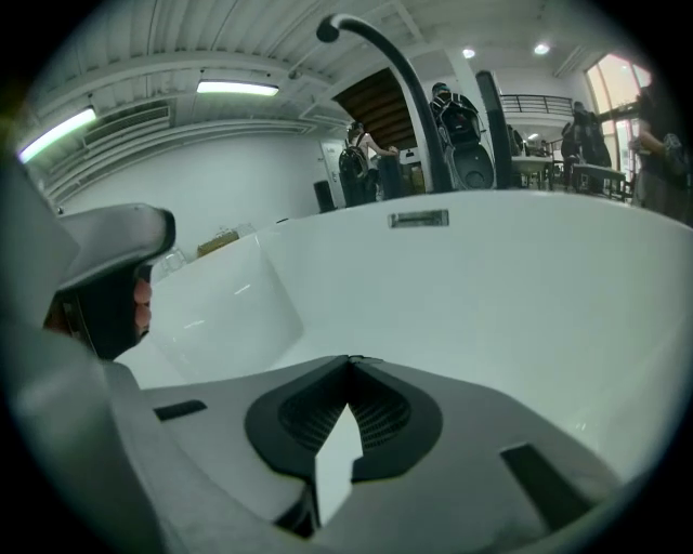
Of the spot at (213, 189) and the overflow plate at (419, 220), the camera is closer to the overflow plate at (419, 220).
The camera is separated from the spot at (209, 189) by 2.15 metres.
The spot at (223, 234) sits 2.47 metres from the camera.
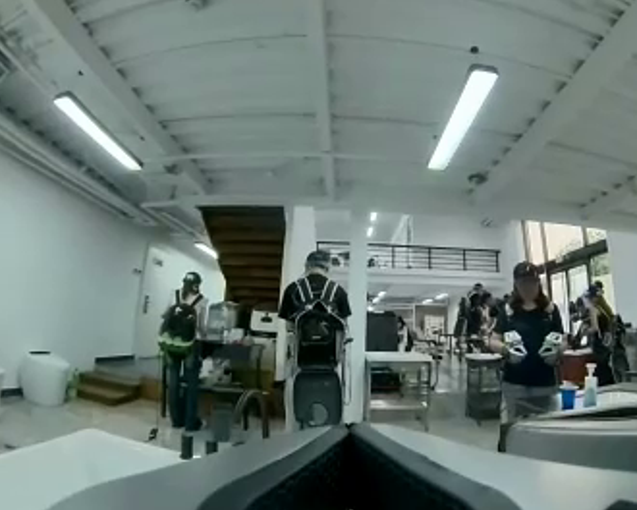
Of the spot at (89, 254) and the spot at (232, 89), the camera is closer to the spot at (232, 89).
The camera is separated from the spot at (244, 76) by 2.12 metres.
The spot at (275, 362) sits 3.50 metres from the camera.
